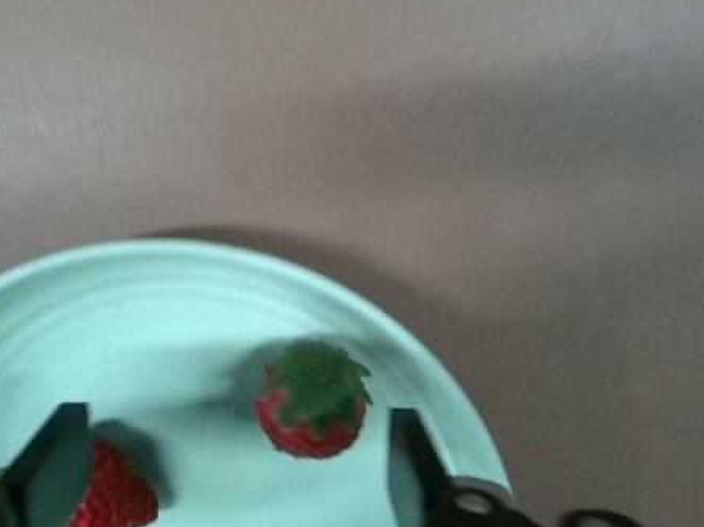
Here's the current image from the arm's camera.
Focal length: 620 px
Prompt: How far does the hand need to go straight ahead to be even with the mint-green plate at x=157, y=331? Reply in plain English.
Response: The approach depth from the fingertips to the mint-green plate is about 0.025 metres.

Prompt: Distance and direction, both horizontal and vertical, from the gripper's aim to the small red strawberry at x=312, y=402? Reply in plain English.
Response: Lining up the fingers on the small red strawberry at x=312, y=402 means moving them 0.020 metres right and 0.013 metres up.

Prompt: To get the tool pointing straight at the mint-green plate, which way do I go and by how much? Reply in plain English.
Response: The lateral and vertical move bringing the gripper in line with the mint-green plate is 0.026 metres left and 0.026 metres up.

